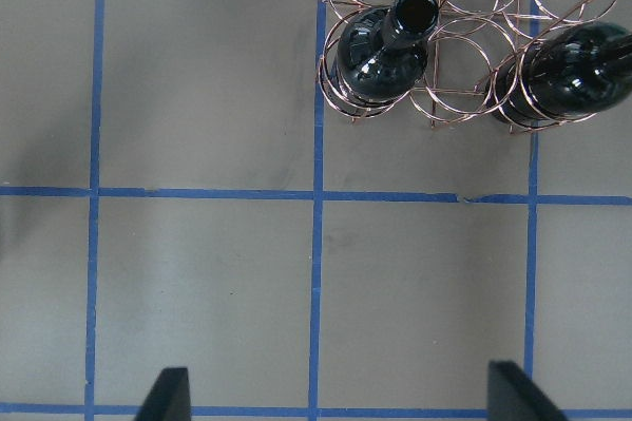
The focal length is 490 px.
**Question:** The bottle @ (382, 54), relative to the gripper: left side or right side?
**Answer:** right

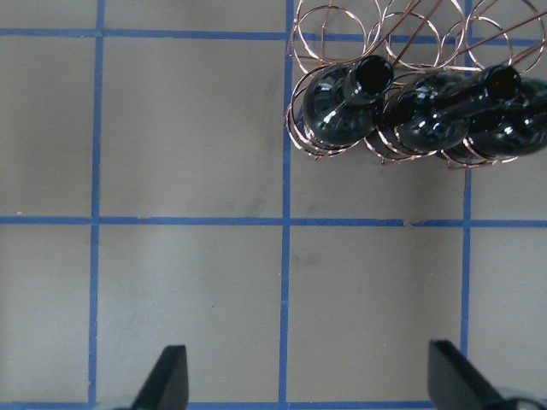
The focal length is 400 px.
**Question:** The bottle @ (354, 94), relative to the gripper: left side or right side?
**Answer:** right

